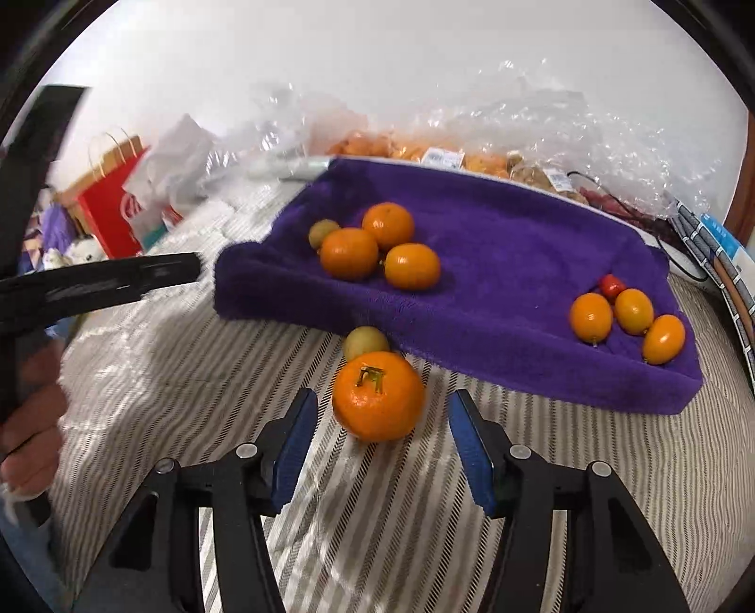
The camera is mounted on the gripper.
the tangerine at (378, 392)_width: 3.9 centimeters.
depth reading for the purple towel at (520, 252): 22.8 centimeters.
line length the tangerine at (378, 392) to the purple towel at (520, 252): 18.8 centimeters.
